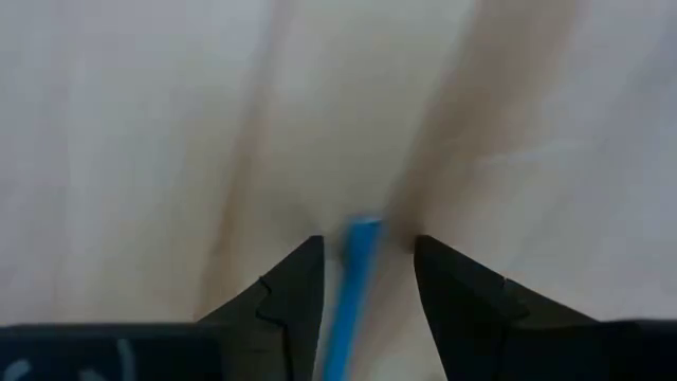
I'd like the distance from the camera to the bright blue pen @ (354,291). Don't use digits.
Twelve centimetres
